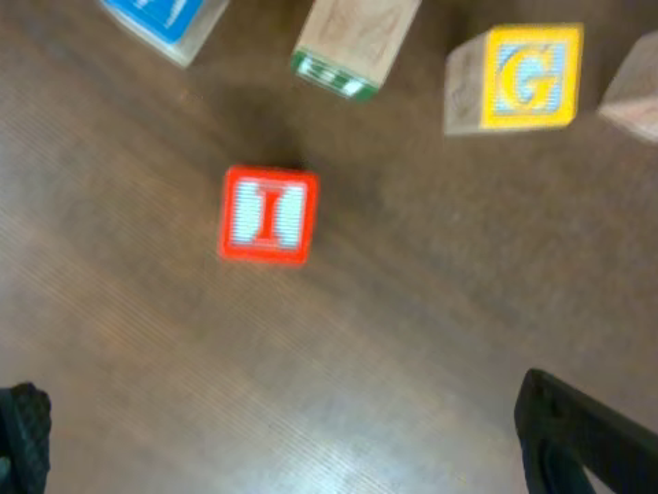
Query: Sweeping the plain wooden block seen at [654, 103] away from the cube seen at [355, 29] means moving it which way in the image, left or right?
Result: right
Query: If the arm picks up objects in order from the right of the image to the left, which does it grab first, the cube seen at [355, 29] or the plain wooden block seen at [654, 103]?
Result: the plain wooden block
